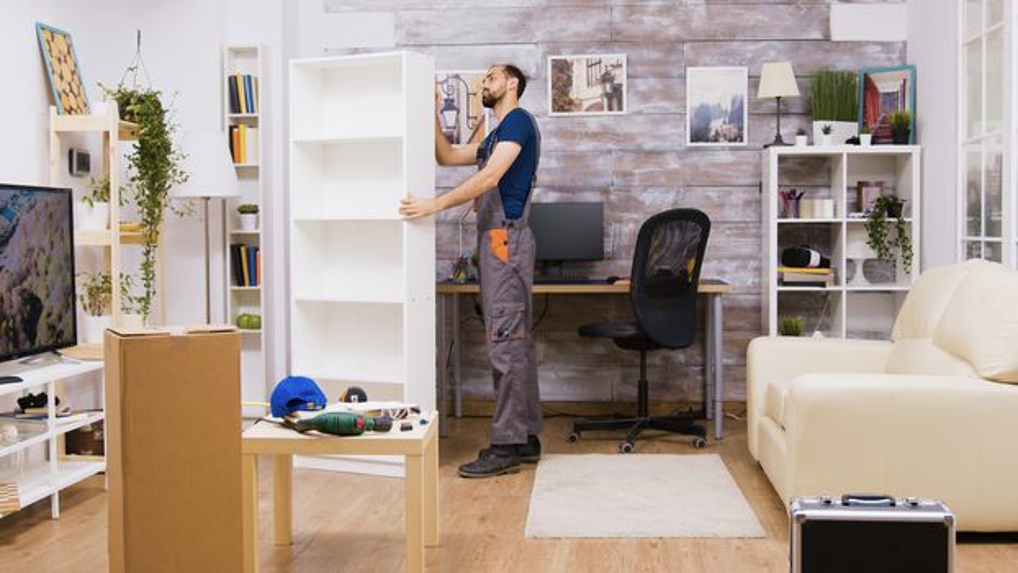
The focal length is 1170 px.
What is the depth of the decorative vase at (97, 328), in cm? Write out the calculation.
Edges: (81, 325), (110, 325)
Physical size ≈ 12.5 cm
Size in pixels = 110 - 81 = 29 px
Depth = focal length * physical size / size in pixels = 1170 * 12.5 / 29 = 504.3 cm
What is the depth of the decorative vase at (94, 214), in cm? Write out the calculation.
Edges: (76, 216), (109, 216)
Physical size ≈ 14.3 cm
Size in pixels = 109 - 76 = 33 px
Depth = focal length * physical size / size in pixels = 1170 * 14.3 / 33 = 507.0 cm
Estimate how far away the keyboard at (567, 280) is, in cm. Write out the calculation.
Edges: (533, 280), (607, 280)
Physical size ≈ 38.7 cm
Size in pixels = 607 - 533 = 74 px
Depth = focal length * physical size / size in pixels = 1170 * 38.7 / 74 = 611.9 cm
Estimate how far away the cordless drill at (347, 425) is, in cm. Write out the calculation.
Edges: (288, 423), (393, 423)
Physical size ≈ 29.6 cm
Size in pixels = 393 - 288 = 105 px
Depth = focal length * physical size / size in pixels = 1170 * 29.6 / 105 = 329.8 cm
